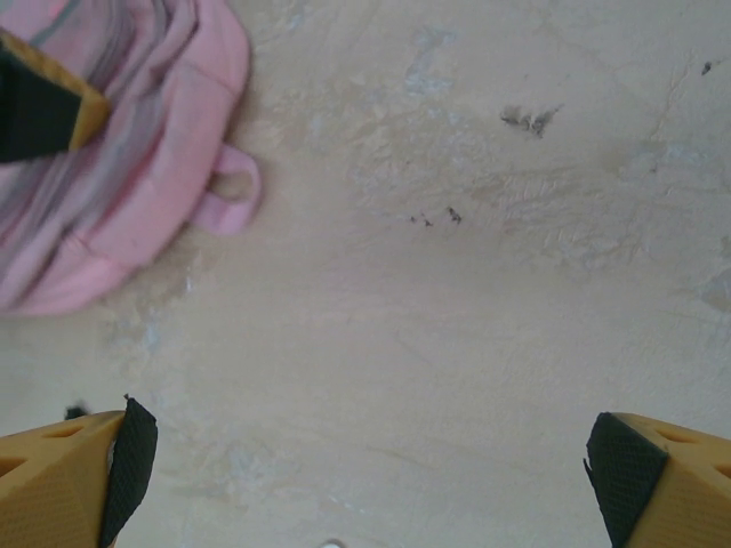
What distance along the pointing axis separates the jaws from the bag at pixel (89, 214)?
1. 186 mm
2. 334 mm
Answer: 1
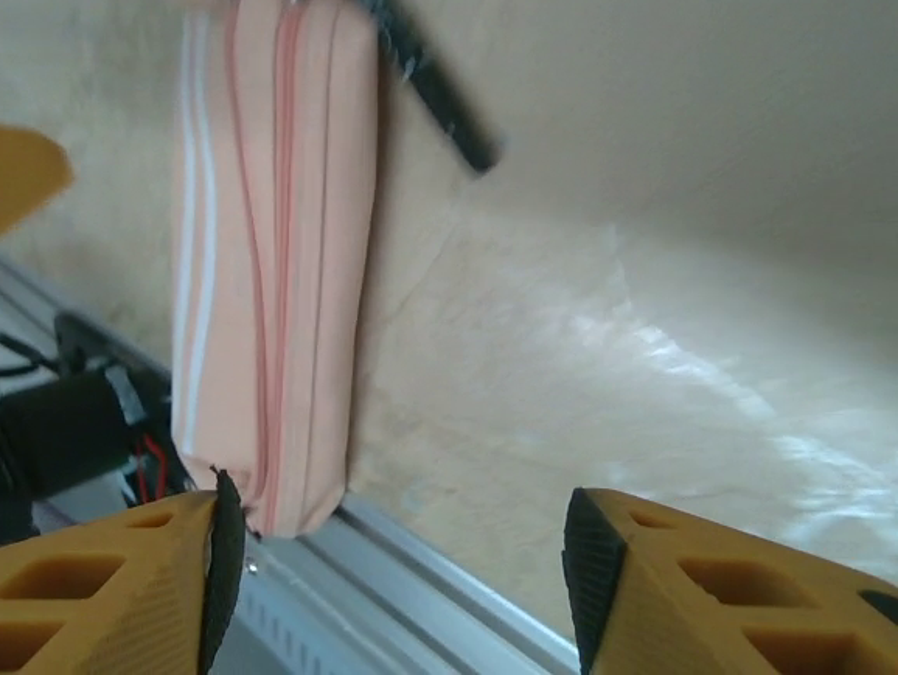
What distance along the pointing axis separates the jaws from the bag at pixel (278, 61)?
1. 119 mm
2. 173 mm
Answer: 1
